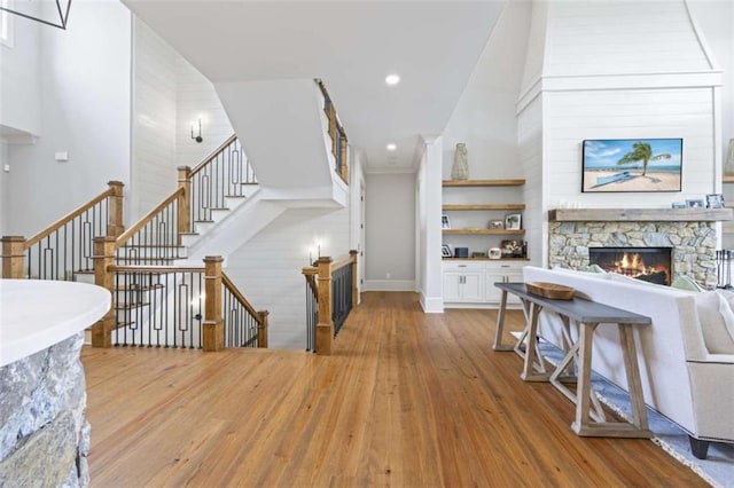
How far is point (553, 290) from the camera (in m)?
2.613
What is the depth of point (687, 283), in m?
2.326
